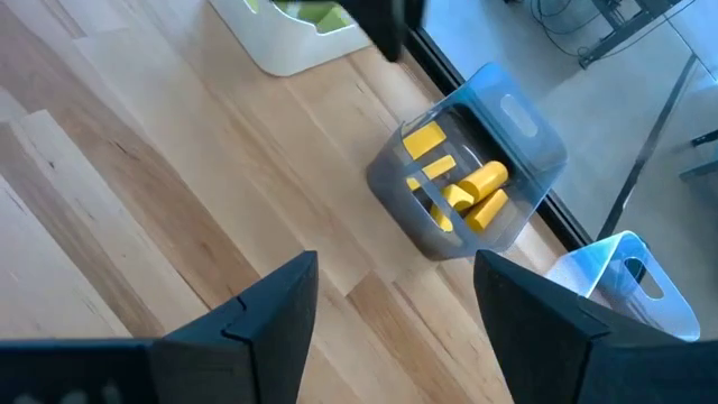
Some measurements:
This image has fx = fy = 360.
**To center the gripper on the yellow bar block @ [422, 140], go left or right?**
right

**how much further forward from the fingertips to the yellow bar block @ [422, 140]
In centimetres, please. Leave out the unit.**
29.5

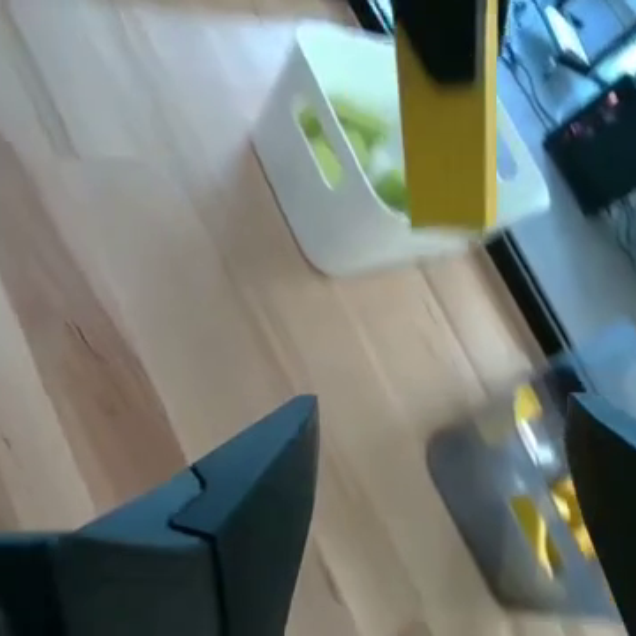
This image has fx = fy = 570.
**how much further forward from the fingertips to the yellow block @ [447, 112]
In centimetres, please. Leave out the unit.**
6.4

